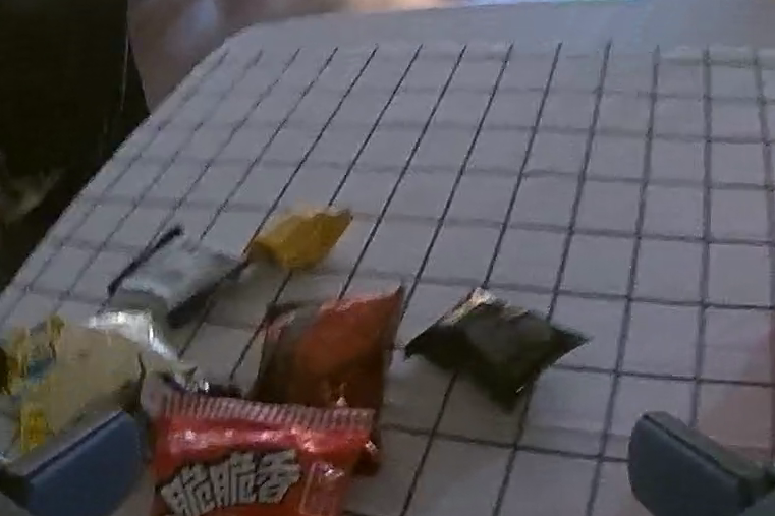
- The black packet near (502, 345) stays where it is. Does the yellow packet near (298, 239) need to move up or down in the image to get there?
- Down
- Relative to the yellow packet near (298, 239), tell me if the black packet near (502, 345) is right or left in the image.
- Right
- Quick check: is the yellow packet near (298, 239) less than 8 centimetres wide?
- Yes
